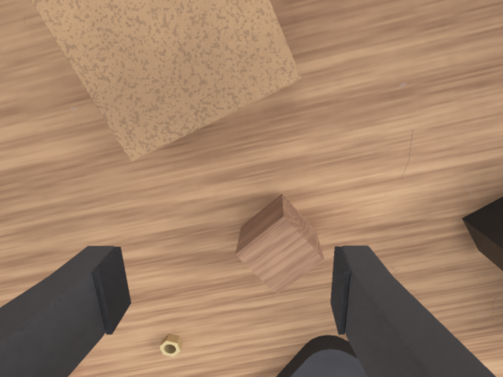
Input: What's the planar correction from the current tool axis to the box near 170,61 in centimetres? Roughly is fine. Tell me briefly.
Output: 3 cm left and 7 cm up.
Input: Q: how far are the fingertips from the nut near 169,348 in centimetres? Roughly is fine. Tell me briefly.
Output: roughly 16 cm
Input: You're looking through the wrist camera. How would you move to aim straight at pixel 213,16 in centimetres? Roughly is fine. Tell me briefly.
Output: Move the gripper 1 cm left and 8 cm up.
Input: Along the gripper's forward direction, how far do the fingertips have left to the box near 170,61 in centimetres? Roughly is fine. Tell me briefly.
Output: Roughly 5 cm.
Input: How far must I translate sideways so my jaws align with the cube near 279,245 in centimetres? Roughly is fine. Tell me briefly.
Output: For the cube near 279,245: 2 cm right.
